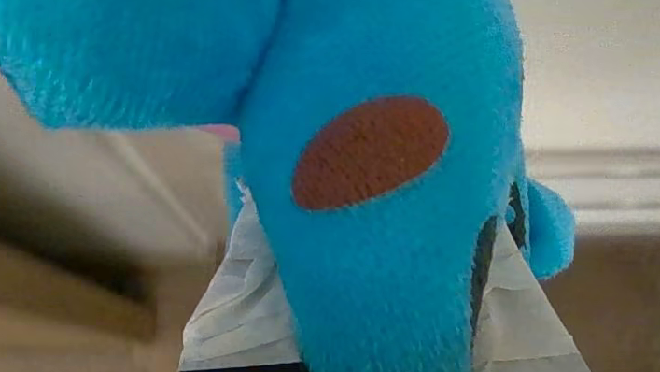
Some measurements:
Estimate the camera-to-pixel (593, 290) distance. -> 81.7 cm
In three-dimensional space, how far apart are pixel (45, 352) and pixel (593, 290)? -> 73.6 cm
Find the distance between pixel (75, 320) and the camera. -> 53.3 cm
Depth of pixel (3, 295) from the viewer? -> 41.3 cm
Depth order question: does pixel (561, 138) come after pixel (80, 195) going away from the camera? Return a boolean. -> true
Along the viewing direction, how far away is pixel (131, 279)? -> 81.4 cm
